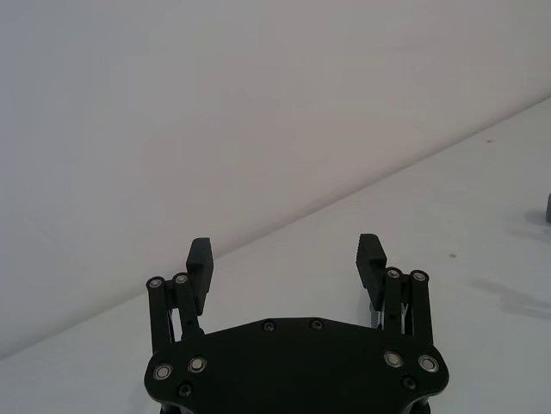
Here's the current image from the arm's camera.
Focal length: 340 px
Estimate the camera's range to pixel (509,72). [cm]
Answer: About 54.7 cm
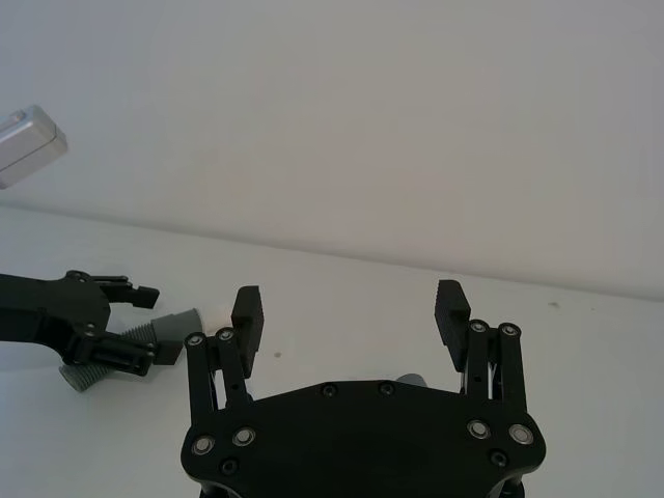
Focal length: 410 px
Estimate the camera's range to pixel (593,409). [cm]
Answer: About 30.3 cm
